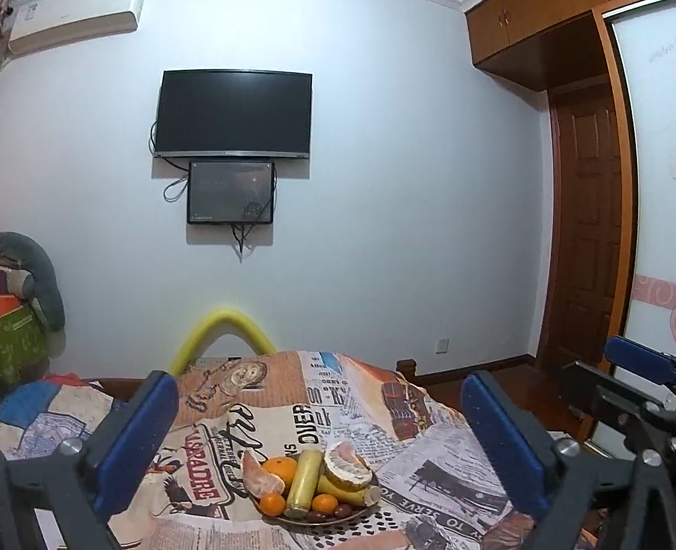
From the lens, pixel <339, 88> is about 161 centimetres away.
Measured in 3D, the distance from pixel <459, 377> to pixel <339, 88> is 190 centimetres.
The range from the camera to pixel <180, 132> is 135 centimetres.
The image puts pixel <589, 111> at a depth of 161 centimetres.
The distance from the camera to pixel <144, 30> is 125 centimetres.
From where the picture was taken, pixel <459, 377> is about 212 centimetres away.
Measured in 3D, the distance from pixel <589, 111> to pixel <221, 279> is 247 centimetres.
